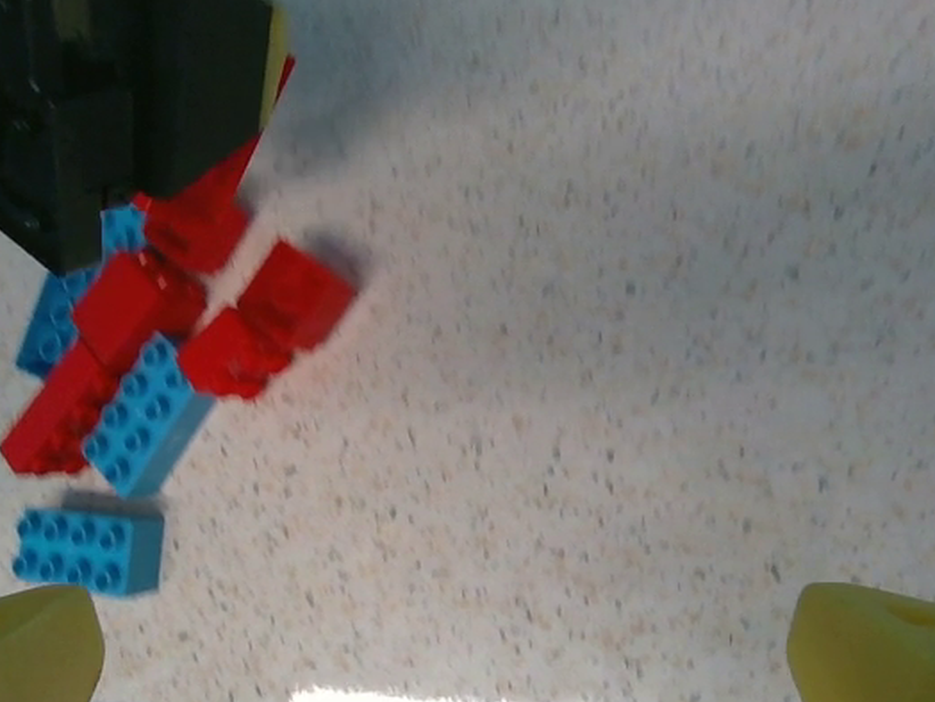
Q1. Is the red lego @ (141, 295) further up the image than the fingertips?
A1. Yes.

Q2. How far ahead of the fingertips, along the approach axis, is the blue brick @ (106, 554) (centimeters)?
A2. 15.3 centimeters.

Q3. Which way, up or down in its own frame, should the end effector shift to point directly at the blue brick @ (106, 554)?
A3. Down.

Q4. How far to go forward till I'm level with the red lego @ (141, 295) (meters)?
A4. 0.195 meters.

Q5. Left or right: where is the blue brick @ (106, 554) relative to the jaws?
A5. Left.

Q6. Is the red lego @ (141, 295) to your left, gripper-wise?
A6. Yes.

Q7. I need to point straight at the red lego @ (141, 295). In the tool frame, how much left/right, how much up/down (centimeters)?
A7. Left by 12.0 centimeters and down by 2.9 centimeters.

